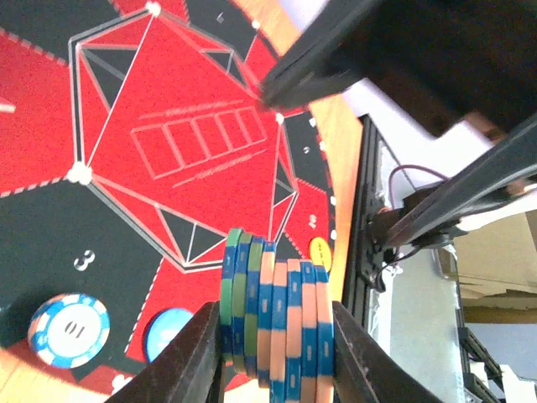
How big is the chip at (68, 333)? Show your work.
Real size ≈ 4.1 cm
Edges: (68, 294), (68, 368)
Size in pixels = 368 − 294 = 74 px
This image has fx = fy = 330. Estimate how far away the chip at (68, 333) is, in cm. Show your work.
Depth = focal length × real size ÷ size in pixels = 330 × 4.1 ÷ 74 = 18.3 cm
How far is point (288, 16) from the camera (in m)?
0.59
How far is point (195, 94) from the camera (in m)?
0.35
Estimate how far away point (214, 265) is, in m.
0.31
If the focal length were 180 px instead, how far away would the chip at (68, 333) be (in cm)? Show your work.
Depth = focal length × real size ÷ size in pixels = 180 × 4.1 ÷ 74 = 10.0 cm
